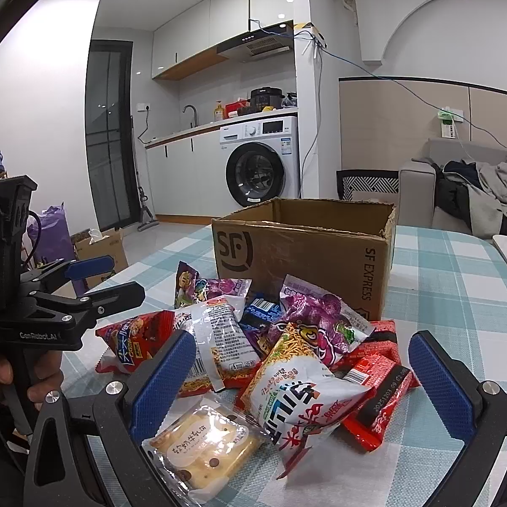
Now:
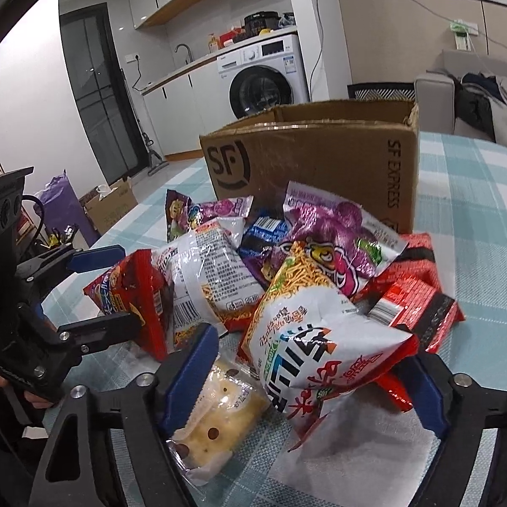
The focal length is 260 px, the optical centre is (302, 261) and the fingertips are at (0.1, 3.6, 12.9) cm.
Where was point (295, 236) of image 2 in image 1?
[288, 318]
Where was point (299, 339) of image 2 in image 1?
[293, 389]
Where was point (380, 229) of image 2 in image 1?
[354, 317]
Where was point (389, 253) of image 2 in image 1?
[360, 335]
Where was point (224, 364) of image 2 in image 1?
[223, 411]
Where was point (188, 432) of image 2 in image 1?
[190, 461]
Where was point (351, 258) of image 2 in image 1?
[330, 338]
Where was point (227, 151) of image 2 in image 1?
[234, 238]
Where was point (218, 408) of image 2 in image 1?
[219, 444]
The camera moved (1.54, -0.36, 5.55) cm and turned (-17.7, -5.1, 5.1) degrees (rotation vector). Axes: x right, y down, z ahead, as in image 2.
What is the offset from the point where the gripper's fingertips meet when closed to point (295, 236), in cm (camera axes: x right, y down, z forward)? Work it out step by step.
Same point in image 1: (288, 318)
Lens distortion: small
Without the rotation = (288, 318) rotated by (17.7, 5.1, -5.1) degrees = (313, 237)
Parallax in x = 313 − 295 = 18 px
Pixels from centre = 313 − 302 = 11 px
Depth = (focal length × move right − pixels from centre × move ahead) / parallax = (260 × 1.54 − 11 × 5.55) / 18 = (400.4 − 61.05) / 18 = 339.35 / 18 = 18.9 cm
Right of the camera = (x − centre x) × depth / focal length = (295 − 302) × 18.9 / 260 = -0.5 cm
Down from the camera = (y − centre y) × depth / focal length = (236 − 261) × 18.9 / 260 = -1.8 cm
Offset = (right, down, depth) − fingertips = (-0.5, -1.8, 18.9) − (0.1, 3.6, 12.9) = (-0.6, -5.4, 6.0) cm
Between the fingers? no
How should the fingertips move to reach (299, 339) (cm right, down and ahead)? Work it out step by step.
Same point in image 1: (293, 389)
Lens distortion: too large to triangulate
Depth by eye ≈ 10.9 cm
Right of the camera = (x − centre x) × depth / focal length = (299 − 302) × 10.9 / 260 = -0.1 cm
Down from the camera = (y − centre y) × depth / focal length = (339 − 261) × 10.9 / 260 = 3.3 cm
Offset = (right, down, depth) − fingertips = (-0.1, 3.3, 10.9) − (0.1, 3.6, 12.9) = (-0.2, -0.3, -2.0) cm
Between the fingers? yes
